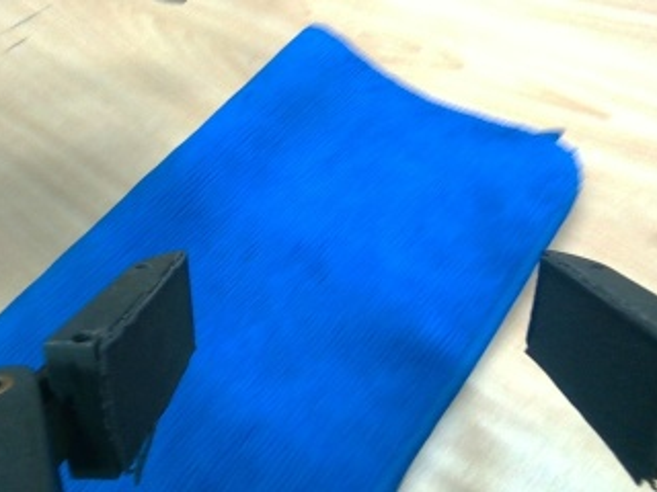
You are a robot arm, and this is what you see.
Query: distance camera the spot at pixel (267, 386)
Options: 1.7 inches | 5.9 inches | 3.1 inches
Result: 5.9 inches
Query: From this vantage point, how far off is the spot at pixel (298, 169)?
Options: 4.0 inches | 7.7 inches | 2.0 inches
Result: 7.7 inches
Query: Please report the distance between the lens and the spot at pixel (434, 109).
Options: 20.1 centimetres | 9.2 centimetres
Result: 20.1 centimetres
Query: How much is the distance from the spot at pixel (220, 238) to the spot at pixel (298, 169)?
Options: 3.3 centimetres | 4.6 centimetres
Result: 4.6 centimetres
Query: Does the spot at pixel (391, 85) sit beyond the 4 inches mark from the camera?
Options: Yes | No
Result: Yes
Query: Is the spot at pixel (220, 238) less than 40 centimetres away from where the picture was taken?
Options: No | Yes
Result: Yes
